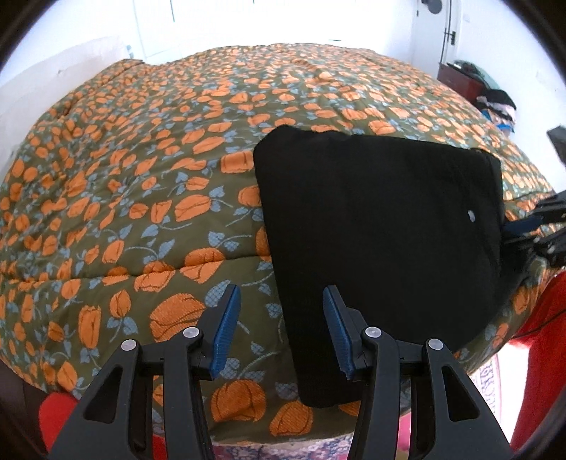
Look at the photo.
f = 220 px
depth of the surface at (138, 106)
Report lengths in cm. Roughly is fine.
Roughly 53 cm
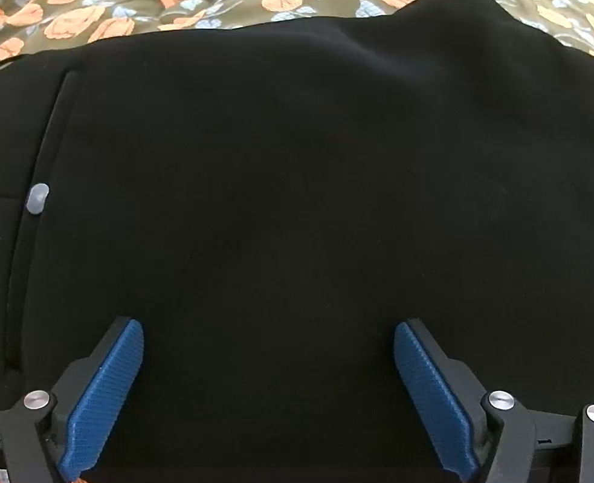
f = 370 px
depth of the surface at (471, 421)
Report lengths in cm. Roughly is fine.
Roughly 7 cm
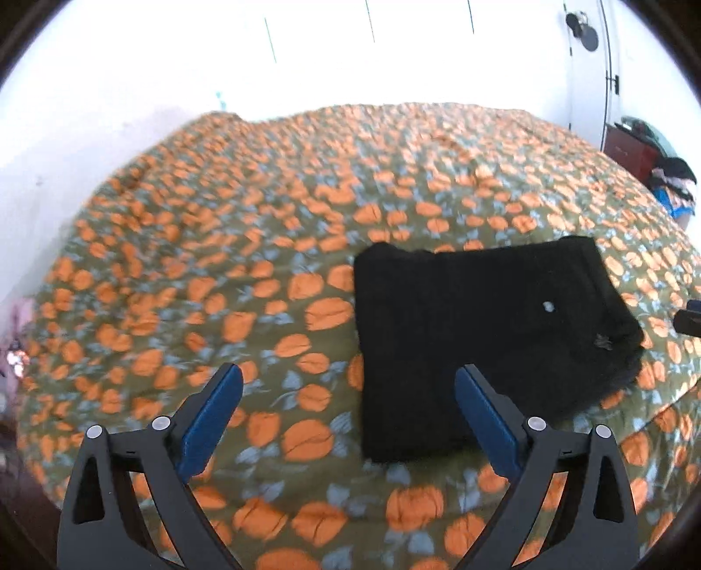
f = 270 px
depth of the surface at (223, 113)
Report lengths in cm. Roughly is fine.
Roughly 114 cm
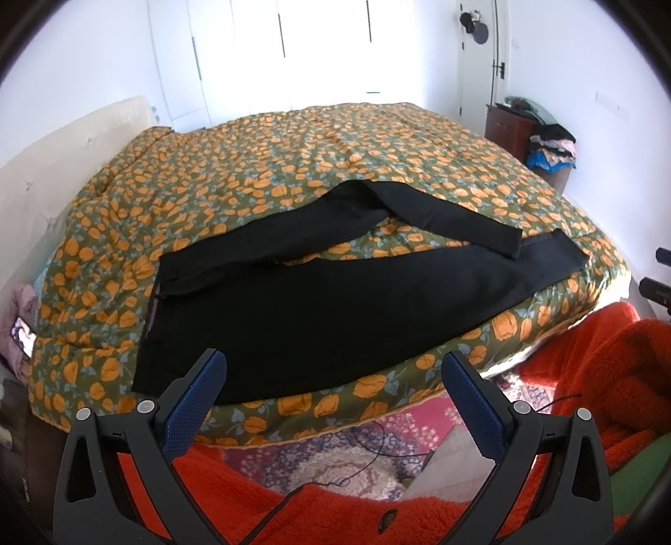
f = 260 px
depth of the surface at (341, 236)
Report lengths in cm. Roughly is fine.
Roughly 51 cm
